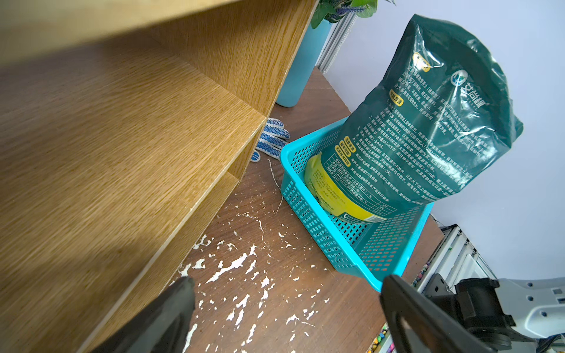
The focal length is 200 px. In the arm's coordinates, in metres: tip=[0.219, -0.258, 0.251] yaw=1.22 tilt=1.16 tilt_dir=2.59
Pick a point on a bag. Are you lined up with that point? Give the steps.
Bag: at (432, 126)
Where the gripper would land if it went straight down: (211, 316)
Offset right in the image ≈ 0.222 m
Offset up in the image ≈ 0.199 m
Image right, in the arm's axes = (cos(yaw), sin(yaw)) = (cos(1.22), sin(1.22)) = (0.344, 0.939)
Image up, in the arm's axes = (-sin(yaw), cos(yaw)) = (-0.939, 0.344)
Move = offset right * image right + offset up * image up = 0.222 * (0.344, 0.939) + 0.199 * (-0.939, 0.344) = (-0.110, 0.277) m
Target = tip + move = (0.219, -0.258) + (-0.110, 0.277) = (0.109, 0.019) m
Distance to move = sqrt((-0.110)^2 + 0.277^2) = 0.298 m
Lined up (within 0.02 m)? 0.298 >= 0.02, so no
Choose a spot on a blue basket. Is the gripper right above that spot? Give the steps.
Blue basket: at (367, 251)
Where the gripper would land if it went straight down: (211, 316)
Offset right in the image ≈ 0.272 m
Offset up in the image ≈ 0.104 m
Image right, in the arm's axes = (cos(yaw), sin(yaw)) = (cos(1.22), sin(1.22)) = (0.344, 0.939)
Image up, in the arm's axes = (-sin(yaw), cos(yaw)) = (-0.939, 0.344)
Move = offset right * image right + offset up * image up = 0.272 * (0.344, 0.939) + 0.104 * (-0.939, 0.344) = (-0.004, 0.291) m
Target = tip + move = (0.219, -0.258) + (-0.004, 0.291) = (0.215, 0.033) m
Distance to move = sqrt((-0.004)^2 + 0.291^2) = 0.291 m
Lined up (within 0.02 m)? 0.291 >= 0.02, so no
